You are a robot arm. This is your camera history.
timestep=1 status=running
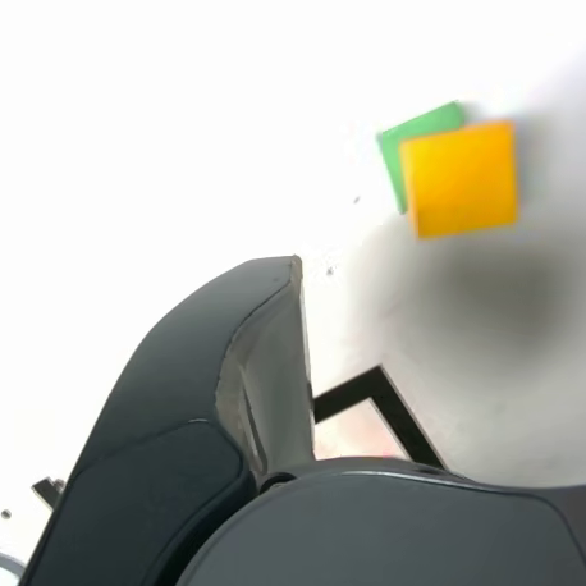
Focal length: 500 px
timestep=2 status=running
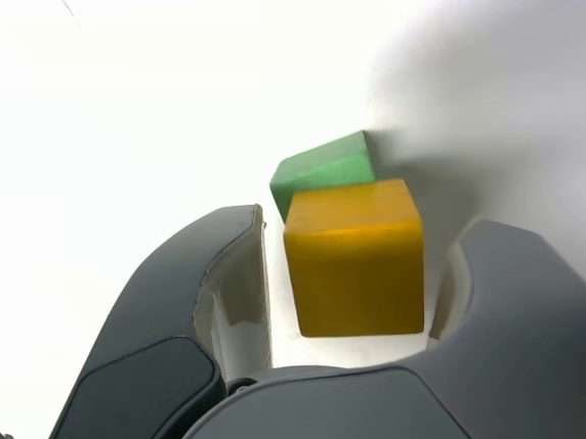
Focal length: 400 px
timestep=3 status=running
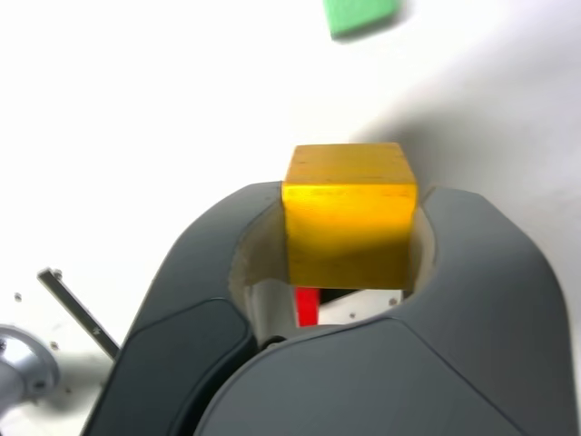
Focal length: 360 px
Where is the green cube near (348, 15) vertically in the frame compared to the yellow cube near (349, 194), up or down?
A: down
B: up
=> B
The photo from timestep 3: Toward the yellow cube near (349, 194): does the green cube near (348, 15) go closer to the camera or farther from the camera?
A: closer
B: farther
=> A
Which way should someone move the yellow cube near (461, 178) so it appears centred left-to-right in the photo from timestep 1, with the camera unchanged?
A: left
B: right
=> A
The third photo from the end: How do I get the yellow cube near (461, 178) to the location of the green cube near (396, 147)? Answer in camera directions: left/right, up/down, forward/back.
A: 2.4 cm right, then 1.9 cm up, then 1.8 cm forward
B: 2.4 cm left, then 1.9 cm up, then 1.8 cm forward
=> B
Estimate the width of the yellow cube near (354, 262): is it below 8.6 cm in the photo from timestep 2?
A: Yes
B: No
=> A
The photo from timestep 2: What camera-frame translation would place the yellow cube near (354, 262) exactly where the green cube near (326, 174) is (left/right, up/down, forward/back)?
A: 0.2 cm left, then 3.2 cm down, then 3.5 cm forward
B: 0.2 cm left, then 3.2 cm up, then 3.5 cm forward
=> B
